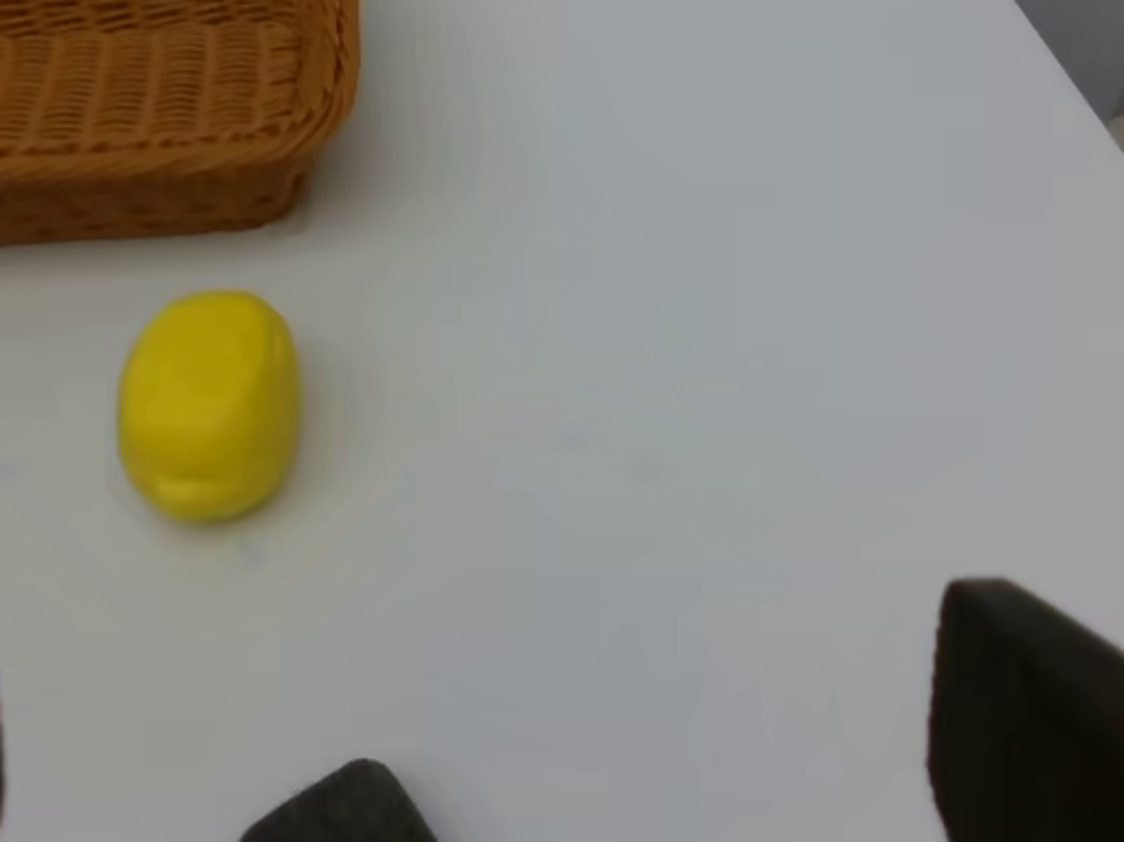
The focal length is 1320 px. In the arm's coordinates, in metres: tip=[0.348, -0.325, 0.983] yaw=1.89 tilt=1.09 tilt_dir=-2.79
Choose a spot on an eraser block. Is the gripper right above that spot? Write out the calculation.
Eraser block: pixel (344, 805)
Where the gripper would land: below the image
Error right in the image ~ -0.042 m
Error up in the image ~ 0.081 m
Image right, in the arm's axes = (cos(yaw), sin(yaw)) = (cos(1.89), sin(1.89)) = (-0.314, 0.949)
Image up, in the arm's axes = (-sin(yaw), cos(yaw)) = (-0.949, -0.314)
Move = error right * image right + error up * image up = -0.042 * (-0.314, 0.949) + 0.081 * (-0.949, -0.314) = (-0.064, -0.065) m
Goal = tip + move = (0.348, -0.325) + (-0.064, -0.065) = (0.284, -0.390) m
Distance to move = sqrt((-0.064)**2 + (-0.065)**2) = 0.091 m
Lined up (within 0.02 m)? 0.091 >= 0.02, so no
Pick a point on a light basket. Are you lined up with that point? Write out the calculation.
Light basket: pixel (49, 192)
Where the gripper would land: below the image
Error right in the image ~ -0.162 m
Error up in the image ~ 0.318 m
Image right, in the arm's axes = (cos(yaw), sin(yaw)) = (cos(1.89), sin(1.89)) = (-0.314, 0.949)
Image up, in the arm's axes = (-sin(yaw), cos(yaw)) = (-0.949, -0.314)
Move = error right * image right + error up * image up = -0.162 * (-0.314, 0.949) + 0.318 * (-0.949, -0.314) = (-0.251, -0.254) m
Goal = tip + move = (0.348, -0.325) + (-0.251, -0.254) = (0.097, -0.579) m
Distance to move = sqrt((-0.251)**2 + (-0.254)**2) = 0.357 m
Lined up (within 0.02 m)? 0.357 >= 0.02, so no
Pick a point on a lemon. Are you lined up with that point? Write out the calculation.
Lemon: pixel (212, 405)
Where the gripper would land: below the image
Error right in the image ~ -0.084 m
Error up in the image ~ 0.196 m
Image right, in the arm's axes = (cos(yaw), sin(yaw)) = (cos(1.89), sin(1.89)) = (-0.314, 0.949)
Image up, in the arm's axes = (-sin(yaw), cos(yaw)) = (-0.949, -0.314)
Move = error right * image right + error up * image up = -0.084 * (-0.314, 0.949) + 0.196 * (-0.949, -0.314) = (-0.160, -0.141) m
Goal = tip + move = (0.348, -0.325) + (-0.160, -0.141) = (0.188, -0.466) m
Distance to move = sqrt((-0.160)**2 + (-0.141)**2) = 0.213 m
Lined up (within 0.02 m)? 0.213 >= 0.02, so no
